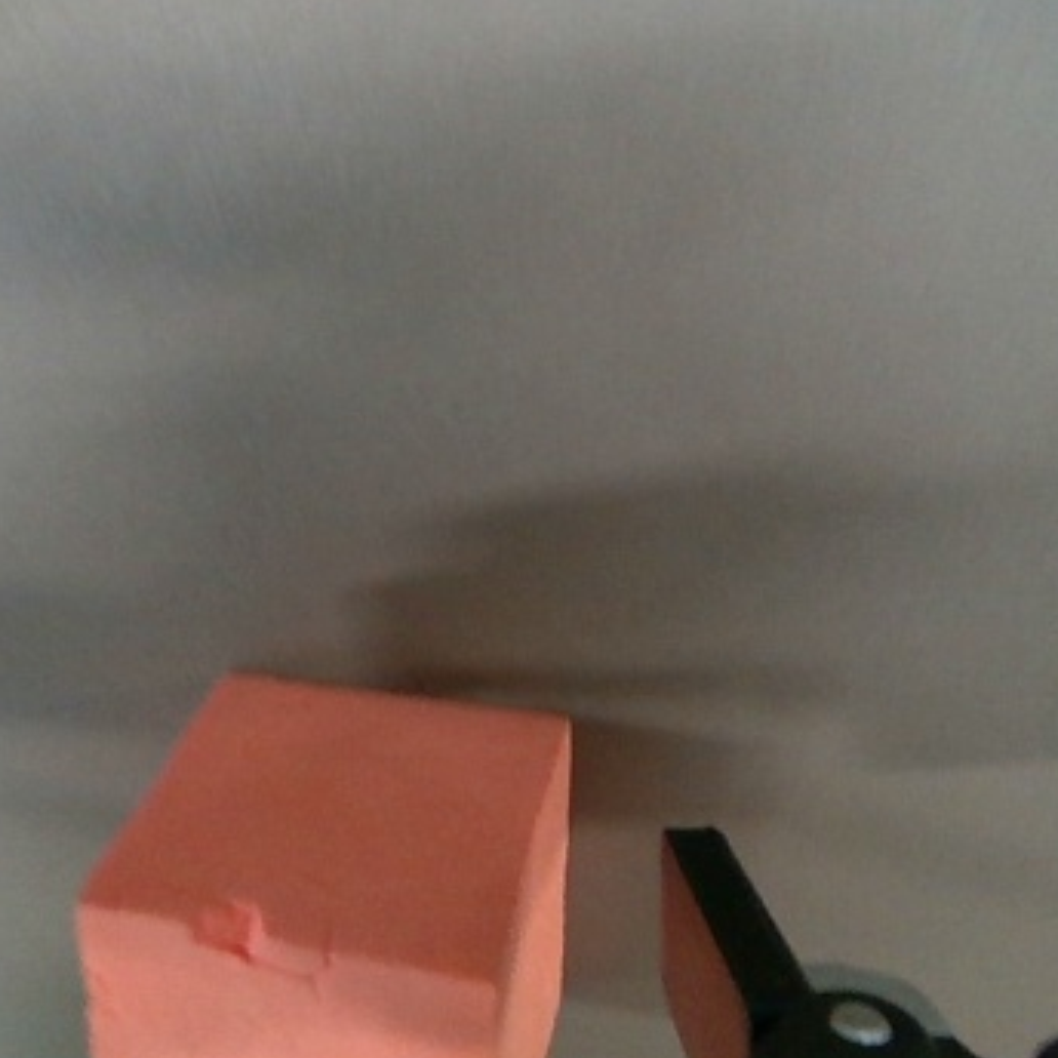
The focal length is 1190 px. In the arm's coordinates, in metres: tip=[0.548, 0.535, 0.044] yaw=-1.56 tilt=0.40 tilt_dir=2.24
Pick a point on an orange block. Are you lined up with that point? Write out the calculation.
Orange block: pixel (324, 939)
Going straight down, the gripper lands at: (313, 853)
Offset right in the picture: about 0.009 m
Offset up in the picture: about 0.006 m (as if seen from straight overhead; perspective puts the point's pixel below the landing spot)
Picture right, in the arm's axes = (cos(yaw), sin(yaw)) = (cos(-1.56), sin(-1.56)) = (0.011, -1.000)
Picture up, in the arm's axes = (-sin(yaw), cos(yaw)) = (1.000, 0.011)
Move = offset right * picture right + offset up * picture up = 0.009 * (0.011, -1.000) + 0.006 * (1.000, 0.011) = (0.006, -0.009) m
Target = tip + move = (0.548, 0.535) + (0.006, -0.009) = (0.554, 0.526) m
Length of the move = sqrt(0.006^2 + (-0.009)^2) = 0.011 m
Lined up (within 0.02 m)? 0.011 < 0.02, so yes
